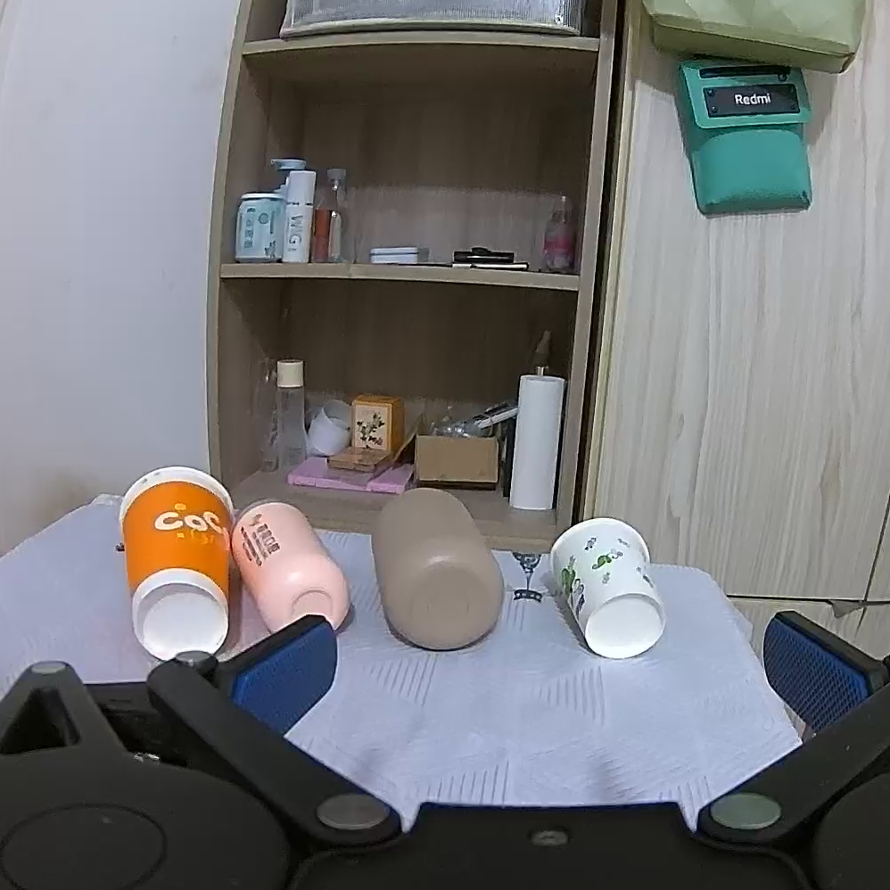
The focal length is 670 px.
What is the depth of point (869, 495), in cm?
76.6
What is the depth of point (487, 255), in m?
0.907
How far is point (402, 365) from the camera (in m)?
1.060
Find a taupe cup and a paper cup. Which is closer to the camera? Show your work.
Taupe cup: at (439, 579), depth ≈ 38.3 cm
Paper cup: at (602, 559), depth ≈ 43.0 cm
Depths: 38.3 < 43.0
Closer: taupe cup
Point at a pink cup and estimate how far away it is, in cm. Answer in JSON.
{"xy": [290, 575], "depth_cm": 37.0}
